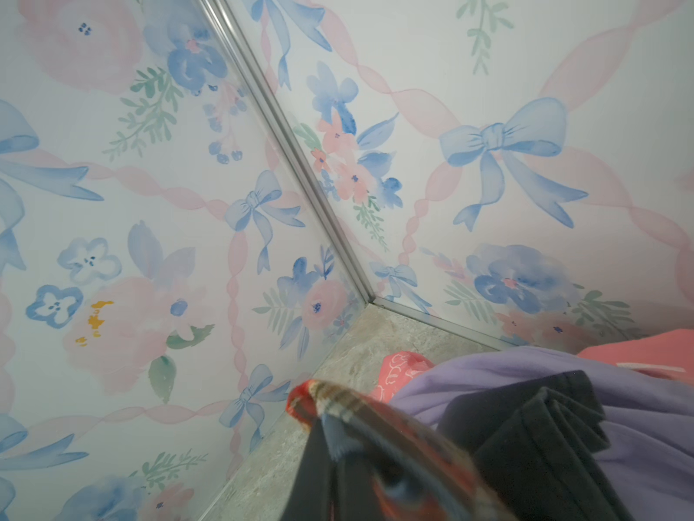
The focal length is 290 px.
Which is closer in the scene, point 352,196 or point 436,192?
point 436,192

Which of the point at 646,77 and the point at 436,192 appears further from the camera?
the point at 436,192

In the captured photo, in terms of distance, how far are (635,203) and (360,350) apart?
1.746ft

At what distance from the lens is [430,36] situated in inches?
13.29

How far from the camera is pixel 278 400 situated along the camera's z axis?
0.710m

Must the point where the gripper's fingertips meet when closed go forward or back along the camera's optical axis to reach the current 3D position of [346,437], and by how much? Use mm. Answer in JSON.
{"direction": "back", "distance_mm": 17}

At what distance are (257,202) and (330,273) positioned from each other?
0.258 m

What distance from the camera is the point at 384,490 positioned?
0.081 metres

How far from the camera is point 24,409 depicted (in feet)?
1.330

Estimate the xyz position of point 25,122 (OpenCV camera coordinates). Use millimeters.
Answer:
(-432, -174, 369)

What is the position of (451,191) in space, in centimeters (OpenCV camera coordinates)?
(15.8, -9.8, 45.2)

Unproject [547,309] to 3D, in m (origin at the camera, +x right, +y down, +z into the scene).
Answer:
(0.314, 0.072, 0.474)

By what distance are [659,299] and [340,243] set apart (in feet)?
1.795

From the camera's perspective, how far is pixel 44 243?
1.295 feet

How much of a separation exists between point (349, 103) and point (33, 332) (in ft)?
1.876

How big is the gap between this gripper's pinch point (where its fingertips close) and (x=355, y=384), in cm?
58.0

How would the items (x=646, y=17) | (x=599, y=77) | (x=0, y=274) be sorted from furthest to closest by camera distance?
(x=0, y=274), (x=599, y=77), (x=646, y=17)

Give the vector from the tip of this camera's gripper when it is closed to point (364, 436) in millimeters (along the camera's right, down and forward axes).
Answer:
(10, -6, -16)

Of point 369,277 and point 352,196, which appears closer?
point 352,196

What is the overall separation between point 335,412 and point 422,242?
51.1cm

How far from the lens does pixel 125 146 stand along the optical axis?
0.446 meters

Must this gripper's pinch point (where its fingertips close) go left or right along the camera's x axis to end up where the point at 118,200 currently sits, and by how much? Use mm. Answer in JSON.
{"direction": "left", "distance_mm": 359}

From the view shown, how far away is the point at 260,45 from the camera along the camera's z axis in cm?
51.2

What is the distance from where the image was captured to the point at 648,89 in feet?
0.852

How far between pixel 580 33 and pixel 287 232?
541mm

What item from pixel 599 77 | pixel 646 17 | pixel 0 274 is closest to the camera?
pixel 646 17

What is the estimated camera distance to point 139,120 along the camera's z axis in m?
0.455
